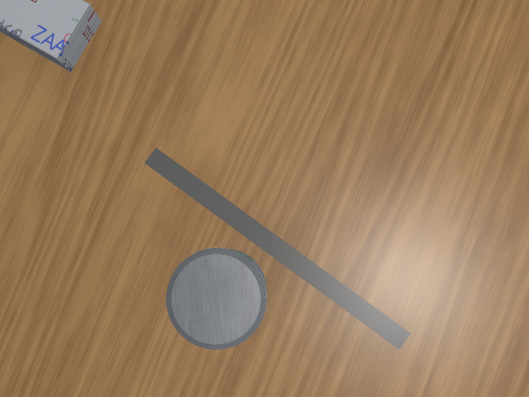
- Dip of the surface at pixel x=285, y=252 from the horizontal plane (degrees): 0
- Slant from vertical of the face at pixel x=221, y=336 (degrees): 90
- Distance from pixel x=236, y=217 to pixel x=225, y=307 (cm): 12
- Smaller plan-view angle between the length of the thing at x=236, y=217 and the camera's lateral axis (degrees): 36
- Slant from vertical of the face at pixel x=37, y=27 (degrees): 90
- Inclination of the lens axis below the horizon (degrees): 85
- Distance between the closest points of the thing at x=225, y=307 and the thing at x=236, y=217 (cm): 1
